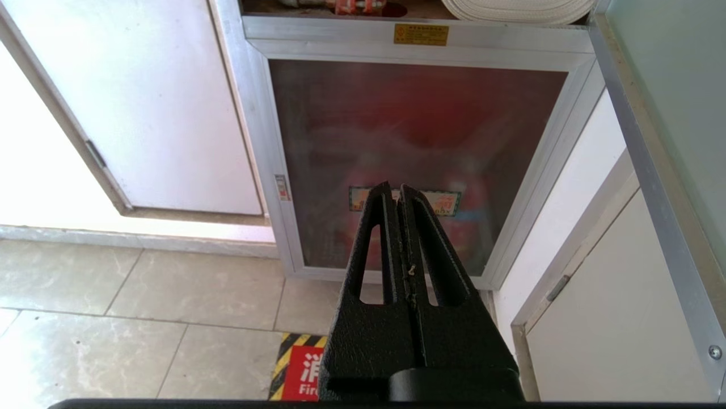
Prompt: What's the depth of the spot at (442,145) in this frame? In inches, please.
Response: 31.8 inches

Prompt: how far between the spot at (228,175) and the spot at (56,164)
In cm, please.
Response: 56.1 centimeters

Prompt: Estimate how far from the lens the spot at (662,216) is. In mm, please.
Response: 319 millimeters

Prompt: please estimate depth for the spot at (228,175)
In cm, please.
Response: 121.7 centimeters

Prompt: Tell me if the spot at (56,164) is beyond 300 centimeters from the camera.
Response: no

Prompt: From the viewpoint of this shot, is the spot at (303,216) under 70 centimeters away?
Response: no

